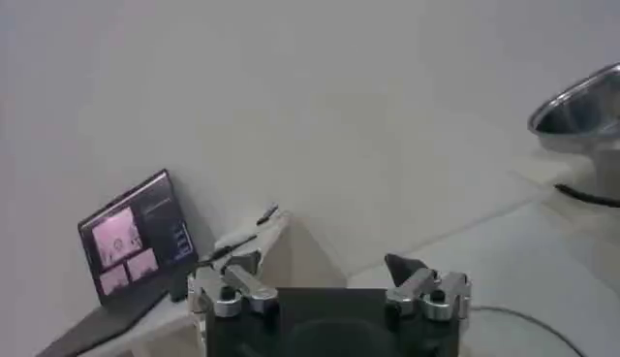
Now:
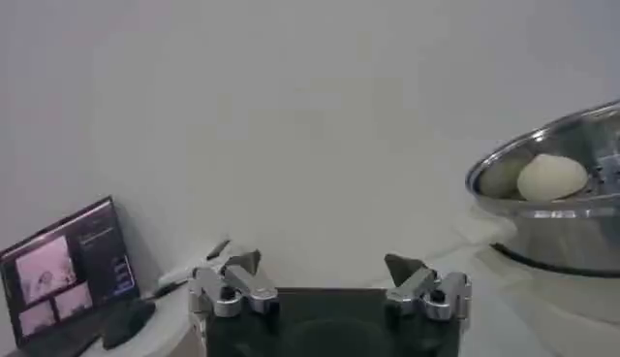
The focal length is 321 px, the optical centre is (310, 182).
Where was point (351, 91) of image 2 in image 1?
[394, 45]
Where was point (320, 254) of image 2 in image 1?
[367, 217]
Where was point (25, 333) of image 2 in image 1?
[106, 292]
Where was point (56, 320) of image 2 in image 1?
[129, 281]
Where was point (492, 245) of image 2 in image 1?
[559, 190]
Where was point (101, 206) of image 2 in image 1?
[158, 178]
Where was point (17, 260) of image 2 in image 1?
[93, 230]
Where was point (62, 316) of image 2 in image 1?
[134, 277]
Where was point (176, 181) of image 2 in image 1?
[224, 151]
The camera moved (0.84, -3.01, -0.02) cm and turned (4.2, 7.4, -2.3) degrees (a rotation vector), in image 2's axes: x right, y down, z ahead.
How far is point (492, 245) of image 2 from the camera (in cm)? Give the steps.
Same point in image 1: (559, 190)
Lens distortion: small
With the camera's turn undone = (559, 190) rotated by (-4.2, -7.4, 2.3) degrees = (499, 220)
Parallax in y = 220 - 245 = -25 px
Pixels from centre = 220 - 182 = 38 px
Depth = (focal length * move down - pixels from centre * move ahead) / parallax = (321 * (-3.01) - 38 * (-0.02)) / (-25) = (-966.21 - (-0.76)) / (-25) = -965.45 / (-25) = 38.6 cm
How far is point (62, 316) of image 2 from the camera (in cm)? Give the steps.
Same point in image 1: (134, 277)
Lens distortion: small
With the camera's turn undone = (134, 277) rotated by (-4.2, -7.4, 2.3) degrees = (65, 304)
Parallax in y = 304 - 316 = -12 px
Pixels from centre = 304 - 182 = 122 px
Depth = (focal length * move down - pixels from centre * move ahead) / parallax = (321 * (-3.01) - 122 * (-0.02)) / (-12) = (-966.21 - (-2.44)) / (-12) = -963.77 / (-12) = 80.3 cm
